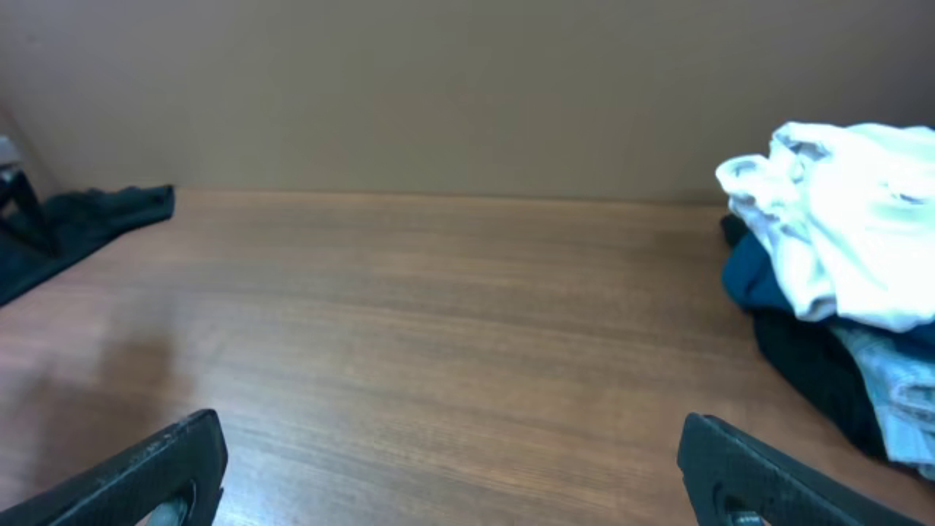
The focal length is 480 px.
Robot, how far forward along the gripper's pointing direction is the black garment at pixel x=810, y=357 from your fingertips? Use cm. About 19.8 centimeters.
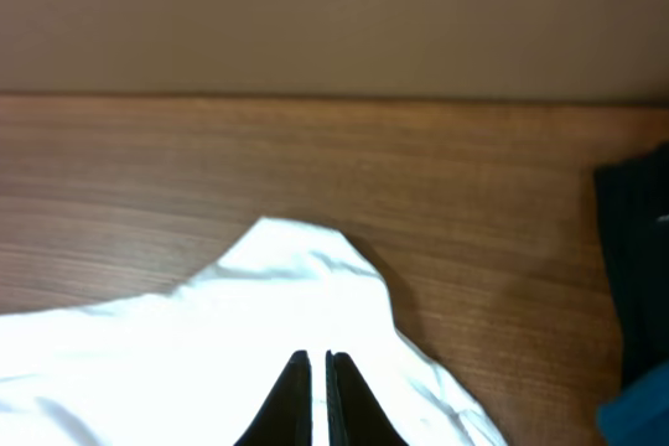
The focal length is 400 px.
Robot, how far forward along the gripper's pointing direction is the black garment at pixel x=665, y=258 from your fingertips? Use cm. About 9.6 centimeters.
